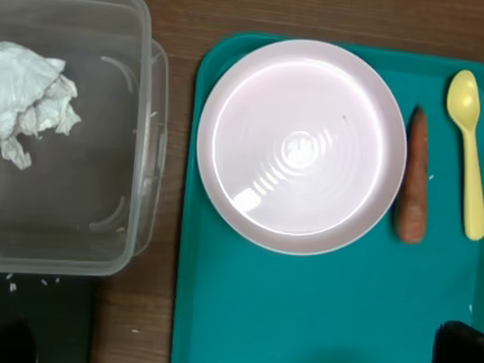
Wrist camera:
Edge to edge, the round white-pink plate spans 18.8 cm.
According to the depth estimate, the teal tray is 38.6 cm from the camera.
